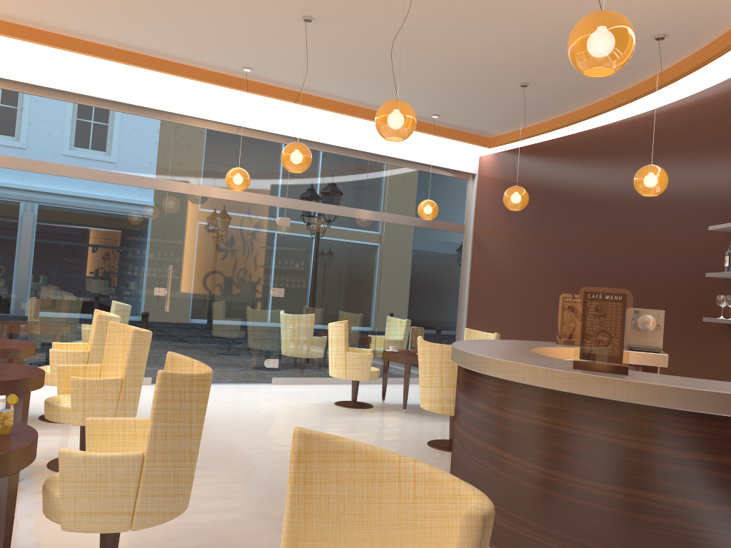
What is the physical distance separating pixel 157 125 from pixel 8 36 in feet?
6.08

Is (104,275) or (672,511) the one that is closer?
(672,511)

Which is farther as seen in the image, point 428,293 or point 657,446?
point 428,293

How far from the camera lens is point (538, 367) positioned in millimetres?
3137

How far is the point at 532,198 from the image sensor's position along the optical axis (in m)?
9.35

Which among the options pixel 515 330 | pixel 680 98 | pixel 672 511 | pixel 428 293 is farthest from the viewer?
pixel 428 293

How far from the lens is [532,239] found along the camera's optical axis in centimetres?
929

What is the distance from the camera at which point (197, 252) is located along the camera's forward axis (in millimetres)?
8361

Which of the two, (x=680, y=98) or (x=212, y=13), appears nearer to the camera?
(x=212, y=13)

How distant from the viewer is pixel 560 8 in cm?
553

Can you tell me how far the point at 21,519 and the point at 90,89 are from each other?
5635 millimetres

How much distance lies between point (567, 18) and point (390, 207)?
452 cm

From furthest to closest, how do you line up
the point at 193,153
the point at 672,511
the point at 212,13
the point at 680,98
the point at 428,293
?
1. the point at 428,293
2. the point at 193,153
3. the point at 680,98
4. the point at 212,13
5. the point at 672,511

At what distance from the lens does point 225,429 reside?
6.01 m

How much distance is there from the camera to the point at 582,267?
8342 millimetres

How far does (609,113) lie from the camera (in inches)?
314

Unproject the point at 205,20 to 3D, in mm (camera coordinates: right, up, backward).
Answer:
(-1612, 2553, -6368)

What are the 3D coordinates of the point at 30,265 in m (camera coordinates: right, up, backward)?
(-3.93, 0.10, -7.42)

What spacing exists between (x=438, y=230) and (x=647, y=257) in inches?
144

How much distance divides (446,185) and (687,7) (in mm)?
5253

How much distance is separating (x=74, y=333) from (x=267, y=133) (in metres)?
3.62

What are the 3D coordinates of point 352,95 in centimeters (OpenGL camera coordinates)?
(-18, 238, -843)

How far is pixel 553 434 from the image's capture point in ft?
10.2
